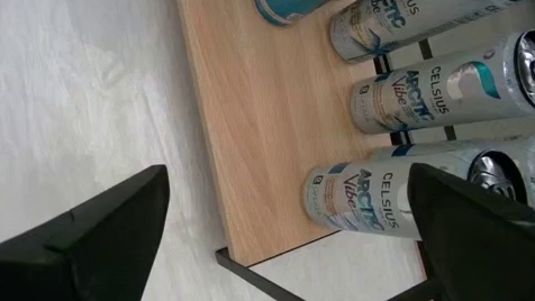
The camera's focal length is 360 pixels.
### Current distance from fingertips to the white can at <495, 82> in inches?
7.8 in

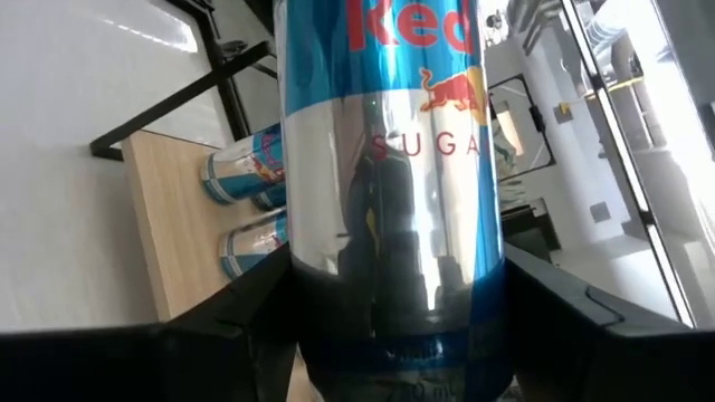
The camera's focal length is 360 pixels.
### Current distance from fingertips to the can at <396, 233> in inches?
1.4 in

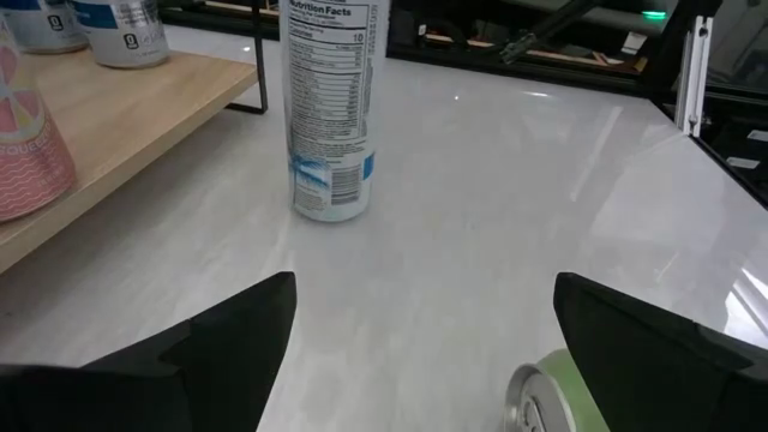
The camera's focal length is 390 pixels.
### Current distance from fingertips to the pink can at <36, 160> in inches?
7.0 in

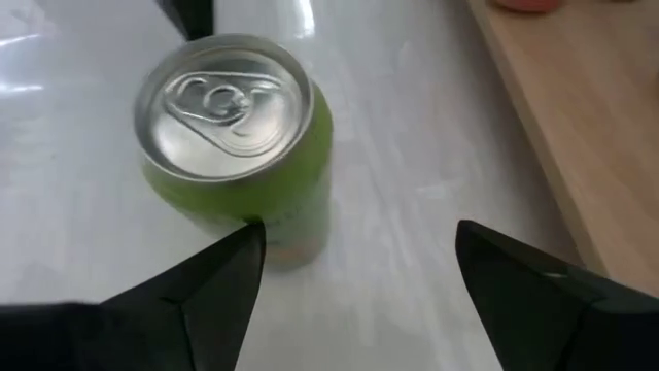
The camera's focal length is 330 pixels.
### Current distance from fingertips to the light wooden board at <578, 53> in inches?
8.4 in

